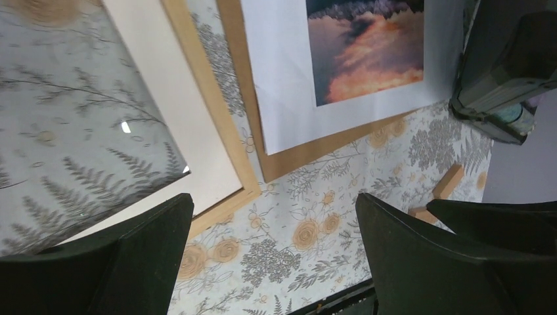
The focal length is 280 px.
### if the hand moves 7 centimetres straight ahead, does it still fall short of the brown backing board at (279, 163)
yes

